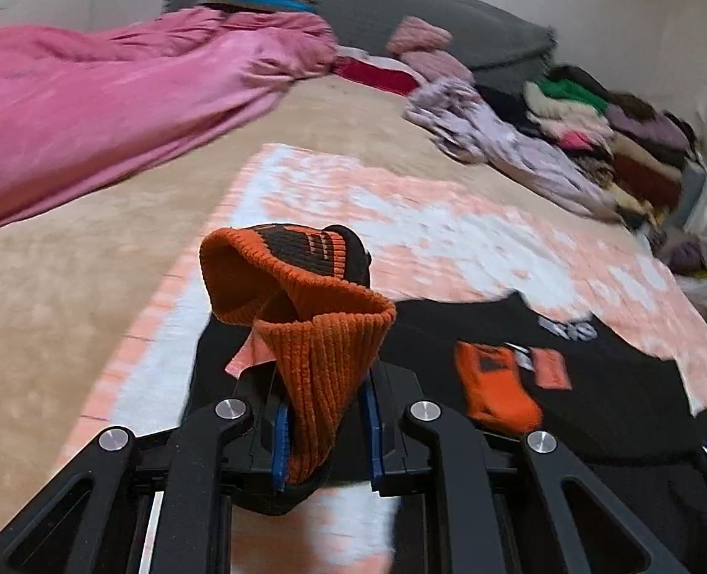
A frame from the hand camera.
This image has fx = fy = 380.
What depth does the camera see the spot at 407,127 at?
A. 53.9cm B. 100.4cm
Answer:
B.
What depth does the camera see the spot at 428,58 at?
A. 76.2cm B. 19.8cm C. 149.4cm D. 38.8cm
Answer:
C.
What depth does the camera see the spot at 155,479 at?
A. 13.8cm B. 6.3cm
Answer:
B.
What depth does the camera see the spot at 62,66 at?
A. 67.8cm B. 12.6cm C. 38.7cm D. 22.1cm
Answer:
C.
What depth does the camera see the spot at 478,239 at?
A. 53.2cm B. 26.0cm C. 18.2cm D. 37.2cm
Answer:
A.
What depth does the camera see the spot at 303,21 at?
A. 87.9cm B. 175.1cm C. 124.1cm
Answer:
C.
